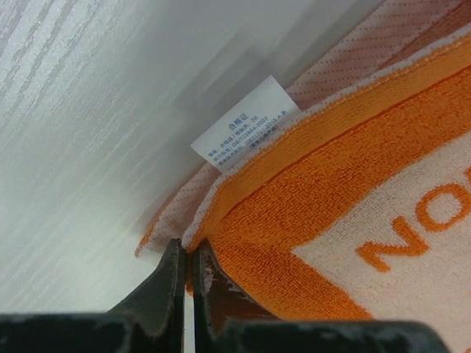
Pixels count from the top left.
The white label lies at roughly thirteen centimetres from the camera.
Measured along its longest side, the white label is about four centimetres.
